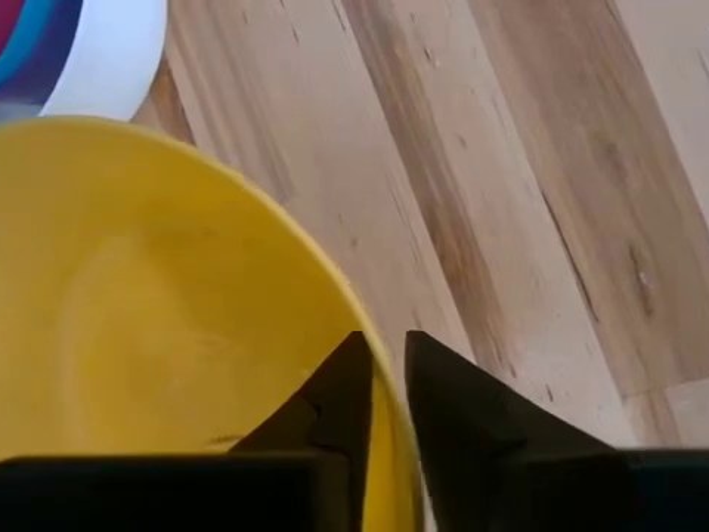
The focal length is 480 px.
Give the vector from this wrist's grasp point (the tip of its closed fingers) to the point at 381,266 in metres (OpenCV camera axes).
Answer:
(0.001, -0.018, 0.089)

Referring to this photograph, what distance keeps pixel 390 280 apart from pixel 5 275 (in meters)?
0.129

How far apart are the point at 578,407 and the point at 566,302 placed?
39 mm

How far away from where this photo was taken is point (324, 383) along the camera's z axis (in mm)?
78

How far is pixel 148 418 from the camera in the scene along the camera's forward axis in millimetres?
136

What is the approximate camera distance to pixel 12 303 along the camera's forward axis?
119 millimetres

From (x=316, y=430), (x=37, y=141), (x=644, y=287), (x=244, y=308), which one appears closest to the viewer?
(x=316, y=430)

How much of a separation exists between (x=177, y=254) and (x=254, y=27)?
5.19 inches

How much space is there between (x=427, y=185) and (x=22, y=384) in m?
0.147

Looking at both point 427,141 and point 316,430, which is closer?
point 316,430

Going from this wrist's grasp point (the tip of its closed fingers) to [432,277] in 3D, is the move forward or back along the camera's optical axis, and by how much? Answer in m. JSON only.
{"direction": "forward", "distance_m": 0.082}

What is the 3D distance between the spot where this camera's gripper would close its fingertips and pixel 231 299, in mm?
49

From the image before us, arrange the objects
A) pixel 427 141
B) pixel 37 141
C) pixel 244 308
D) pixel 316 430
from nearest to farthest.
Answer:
pixel 316 430
pixel 37 141
pixel 244 308
pixel 427 141

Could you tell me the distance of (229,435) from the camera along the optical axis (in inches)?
5.30

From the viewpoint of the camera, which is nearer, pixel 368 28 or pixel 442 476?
pixel 442 476

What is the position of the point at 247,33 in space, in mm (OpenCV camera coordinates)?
(-47, -103, 212)

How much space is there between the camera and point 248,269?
4.94 inches

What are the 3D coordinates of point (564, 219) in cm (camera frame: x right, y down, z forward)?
(7.6, -1.7, 17.3)

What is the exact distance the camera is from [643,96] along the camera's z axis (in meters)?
0.162

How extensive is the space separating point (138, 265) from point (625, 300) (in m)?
0.159

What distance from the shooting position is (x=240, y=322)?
0.430 ft

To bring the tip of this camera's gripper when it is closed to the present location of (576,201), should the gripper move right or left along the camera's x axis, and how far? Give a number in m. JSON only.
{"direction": "right", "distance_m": 0.069}

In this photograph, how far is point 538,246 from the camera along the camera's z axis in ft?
0.580

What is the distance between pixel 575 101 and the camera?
0.555 feet

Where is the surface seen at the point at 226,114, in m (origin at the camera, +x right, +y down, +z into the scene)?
(-0.058, -0.069, 0.218)

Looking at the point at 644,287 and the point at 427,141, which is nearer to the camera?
the point at 644,287

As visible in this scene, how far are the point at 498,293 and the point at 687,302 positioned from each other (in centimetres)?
6.2
